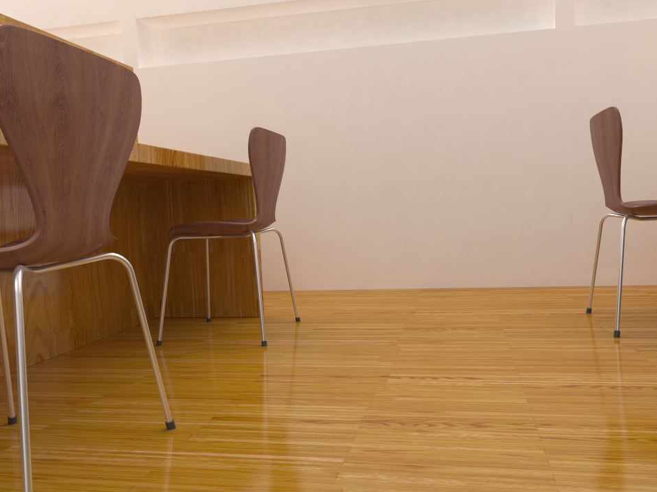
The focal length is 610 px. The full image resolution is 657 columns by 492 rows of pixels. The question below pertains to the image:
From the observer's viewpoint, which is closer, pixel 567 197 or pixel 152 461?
pixel 152 461

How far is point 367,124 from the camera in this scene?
305cm

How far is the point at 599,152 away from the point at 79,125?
64.9 inches

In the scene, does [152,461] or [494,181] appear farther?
[494,181]

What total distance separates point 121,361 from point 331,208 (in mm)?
1560

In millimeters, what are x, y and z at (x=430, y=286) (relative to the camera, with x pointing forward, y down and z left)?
(3043, 203, -509)

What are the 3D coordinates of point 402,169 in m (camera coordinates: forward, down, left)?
(3.03, -0.38, -0.37)

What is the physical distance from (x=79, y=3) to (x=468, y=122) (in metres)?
2.18

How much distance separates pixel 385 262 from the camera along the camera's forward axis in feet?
10.1

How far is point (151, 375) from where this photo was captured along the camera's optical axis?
1629 millimetres

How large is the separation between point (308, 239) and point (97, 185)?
2.15 m

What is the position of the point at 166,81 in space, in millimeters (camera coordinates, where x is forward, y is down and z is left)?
(3260, -870, 859)

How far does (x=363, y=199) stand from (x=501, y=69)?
2.95 ft

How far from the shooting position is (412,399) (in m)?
1.33

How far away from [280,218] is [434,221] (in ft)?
2.59

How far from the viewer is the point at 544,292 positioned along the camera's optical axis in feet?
8.98

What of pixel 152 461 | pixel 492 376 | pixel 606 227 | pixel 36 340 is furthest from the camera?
pixel 606 227

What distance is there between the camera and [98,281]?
7.01ft

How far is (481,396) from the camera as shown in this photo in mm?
1324

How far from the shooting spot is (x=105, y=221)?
1.07 metres

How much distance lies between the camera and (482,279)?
2988 millimetres

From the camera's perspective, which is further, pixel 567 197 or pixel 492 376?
pixel 567 197

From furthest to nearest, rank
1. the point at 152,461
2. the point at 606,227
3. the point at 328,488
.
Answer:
the point at 606,227 > the point at 152,461 > the point at 328,488
